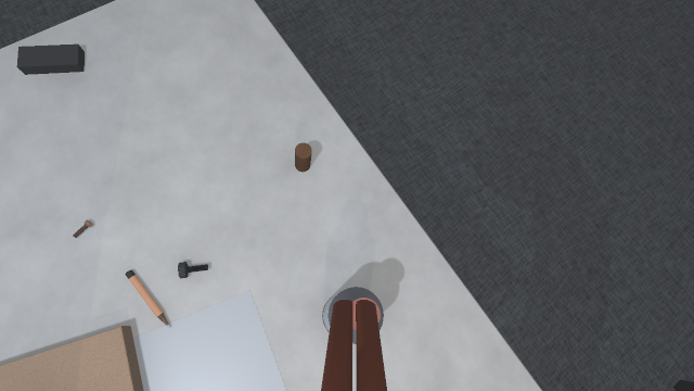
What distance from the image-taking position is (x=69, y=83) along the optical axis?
0.557 meters

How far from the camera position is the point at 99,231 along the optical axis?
0.508 metres

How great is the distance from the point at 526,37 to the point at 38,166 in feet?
6.332

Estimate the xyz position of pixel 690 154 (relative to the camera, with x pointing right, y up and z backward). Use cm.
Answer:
(149.8, 17.7, -179.9)

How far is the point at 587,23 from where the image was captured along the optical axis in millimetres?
1936

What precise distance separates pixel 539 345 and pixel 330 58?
1.366 m

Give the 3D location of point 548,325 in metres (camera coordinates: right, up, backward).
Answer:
(0.736, -0.474, -1.508)

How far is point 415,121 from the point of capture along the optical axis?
1678mm

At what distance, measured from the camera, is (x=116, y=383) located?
439 millimetres

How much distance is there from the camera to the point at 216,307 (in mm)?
500

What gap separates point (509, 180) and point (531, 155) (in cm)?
15.9

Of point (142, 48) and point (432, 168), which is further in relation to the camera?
point (432, 168)

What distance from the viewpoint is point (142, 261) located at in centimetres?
50.5

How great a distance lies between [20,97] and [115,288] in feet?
0.951

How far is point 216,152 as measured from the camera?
21.87 inches

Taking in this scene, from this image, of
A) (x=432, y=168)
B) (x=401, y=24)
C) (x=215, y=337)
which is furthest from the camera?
(x=401, y=24)

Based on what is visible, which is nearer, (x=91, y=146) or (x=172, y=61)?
(x=91, y=146)
